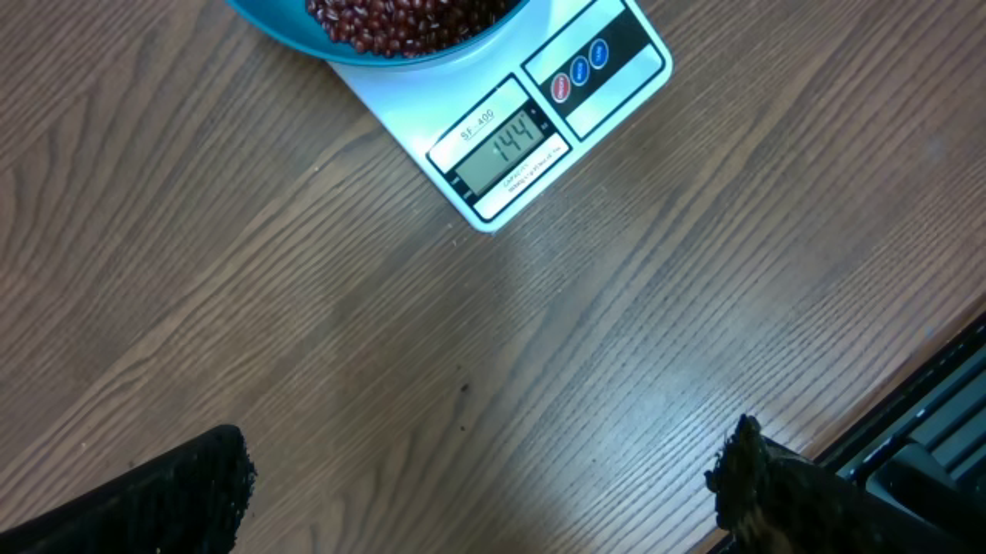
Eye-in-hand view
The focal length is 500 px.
(1) Vertical offset of the scale at (504, 108) w.r.t. gripper axis, gripper frame. Answer in cm. Roughly is fine.
Solution: Up: 3 cm
(2) What's the spacing between the jaw tips and the display at (515, 139)? Answer in cm. Roughly is fine.
Solution: 23 cm
(3) The scale at (504, 108) — depth? Answer in cm. Roughly is fine.
Solution: 28 cm
